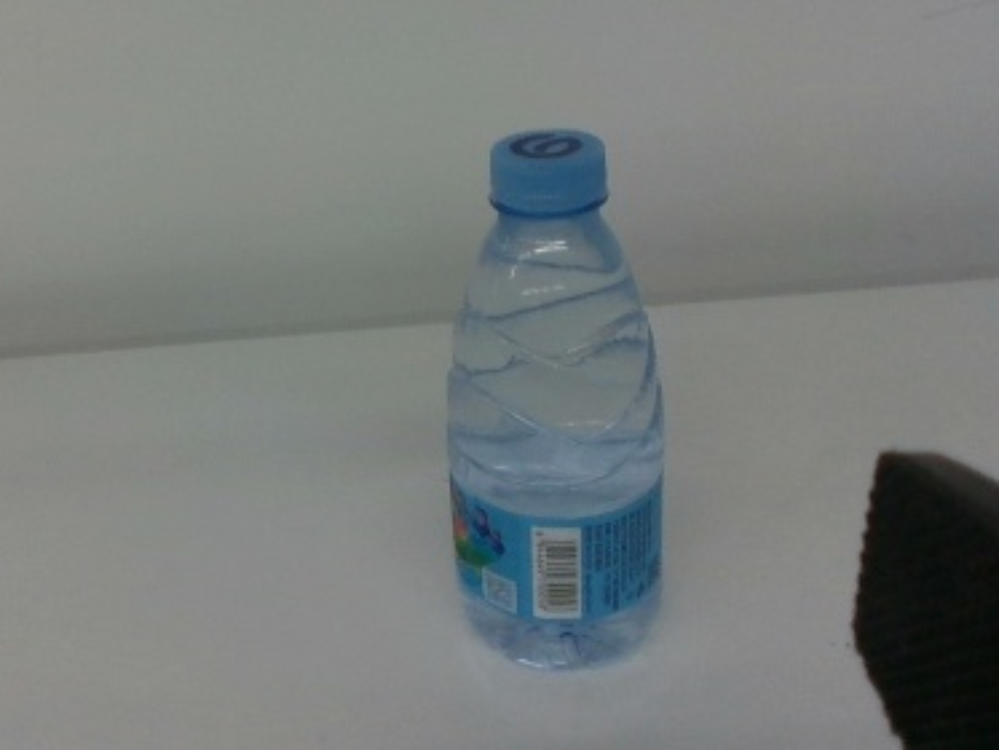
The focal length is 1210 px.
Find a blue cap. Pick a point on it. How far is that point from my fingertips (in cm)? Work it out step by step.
Where the fingertips would meet: pixel (401, 600), depth ≈ 11.9 cm
Blue cap: pixel (545, 162), depth ≈ 31.2 cm
Ahead = object depth - fingertip depth = 31.2 - 11.9 = 19.3 cm
Right of the fingertips ≈ 4.9 cm
Down from the fingertips ≈ -6.1 cm
Straight-line distance = √(ahead² + right² + down²) = √(19.3² + 4.9² + (-6.1)²) = 20.8 cm
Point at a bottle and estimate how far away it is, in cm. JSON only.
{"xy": [555, 432], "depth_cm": 33.2}
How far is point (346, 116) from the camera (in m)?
0.615
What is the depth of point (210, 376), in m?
0.567
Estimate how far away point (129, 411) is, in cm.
54.6
